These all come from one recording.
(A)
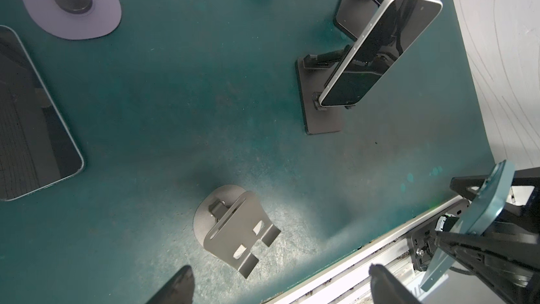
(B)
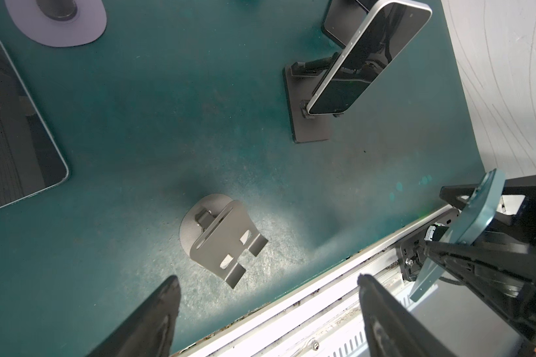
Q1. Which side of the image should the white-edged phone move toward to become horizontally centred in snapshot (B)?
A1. left

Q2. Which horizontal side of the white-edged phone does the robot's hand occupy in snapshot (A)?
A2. left

